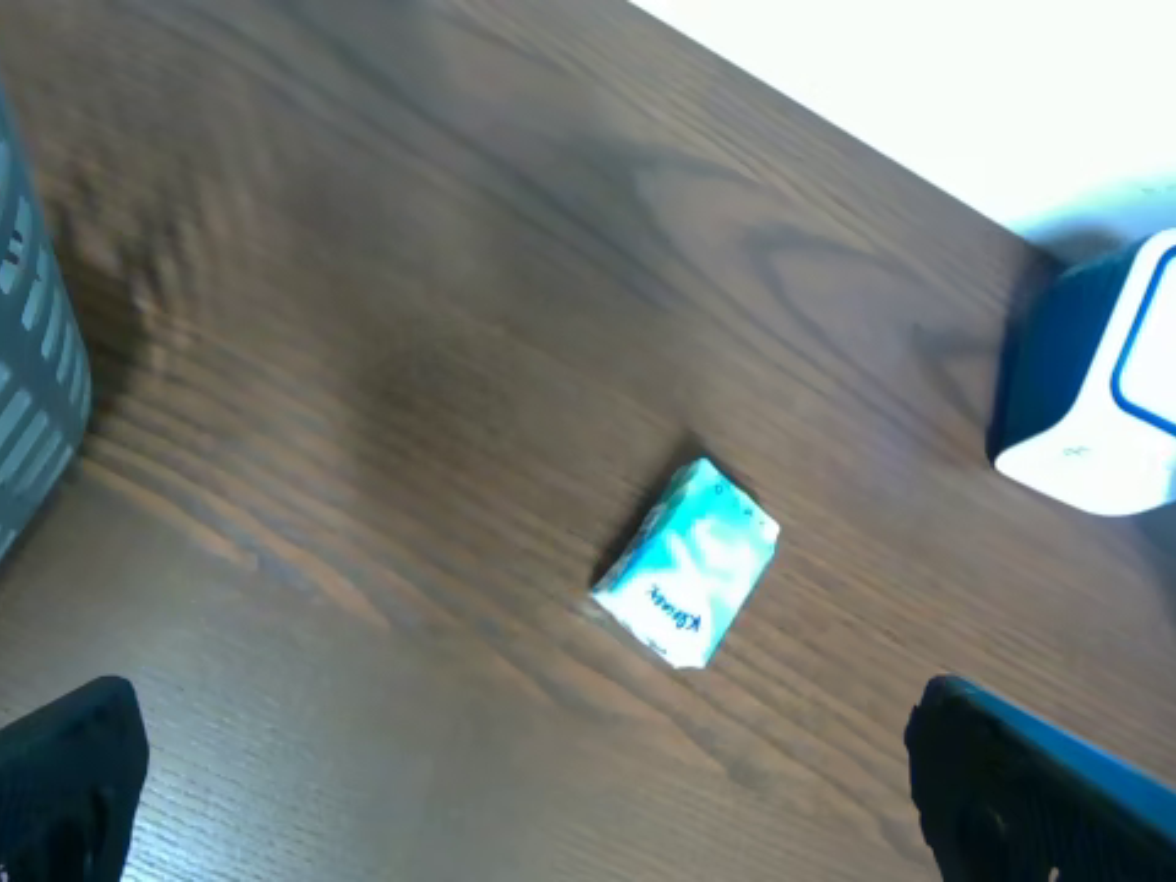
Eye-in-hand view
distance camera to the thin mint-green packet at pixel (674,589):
12.9 inches
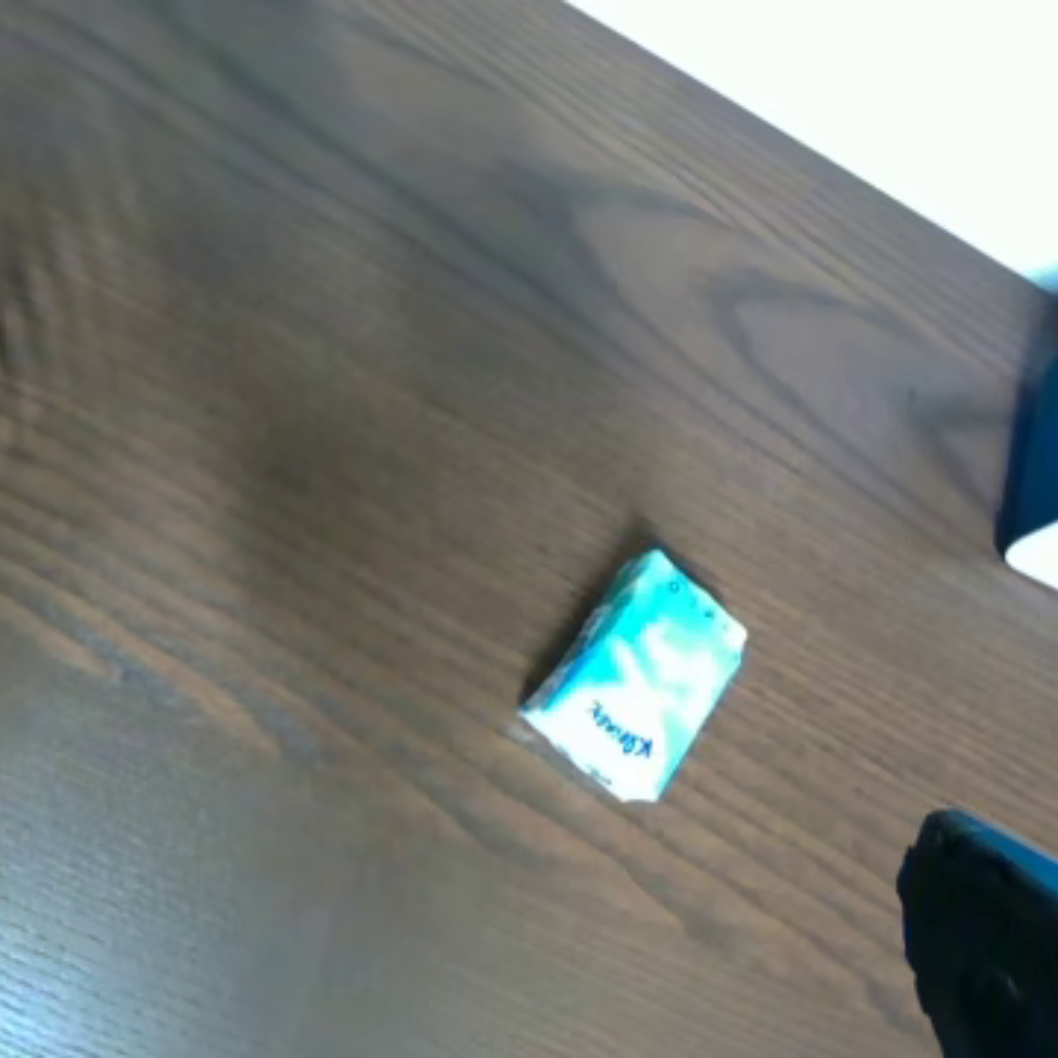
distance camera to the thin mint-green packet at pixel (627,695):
12.9 inches
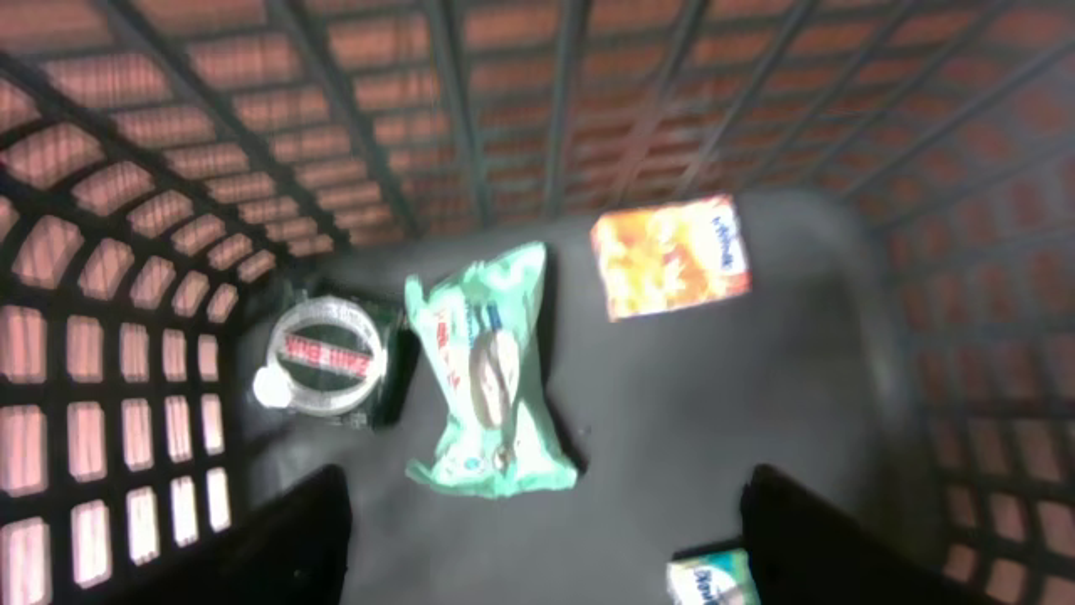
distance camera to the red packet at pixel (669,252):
11.1 inches
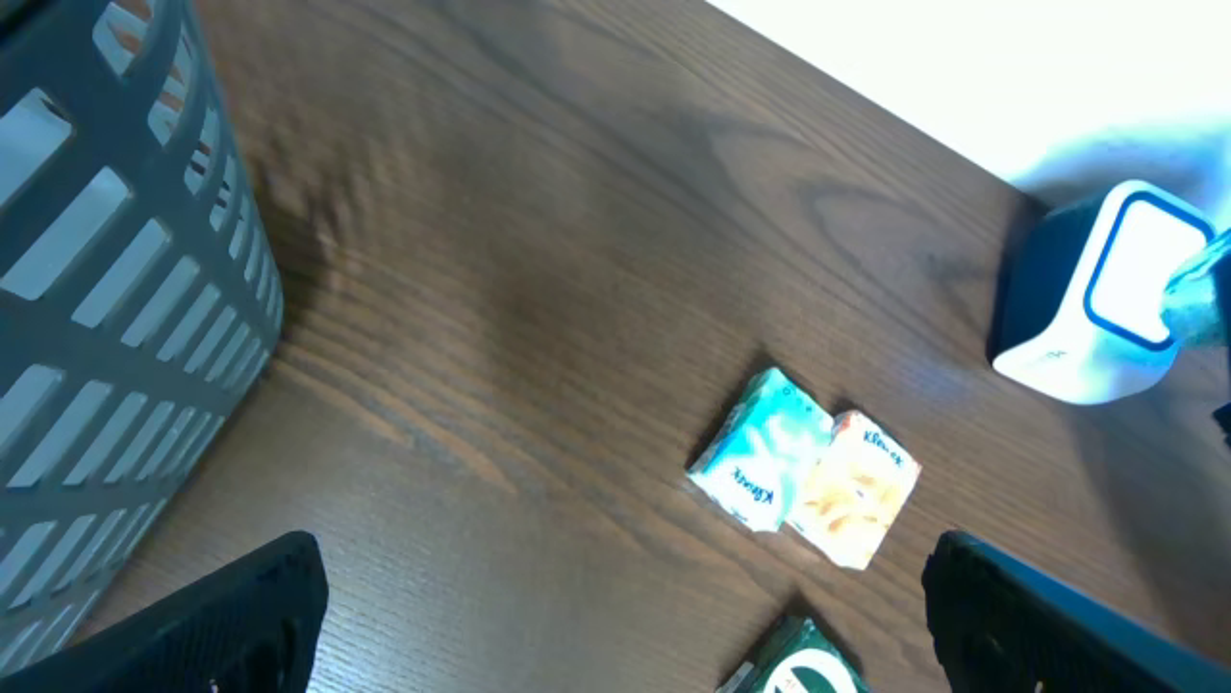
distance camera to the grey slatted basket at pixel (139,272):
7.2 inches
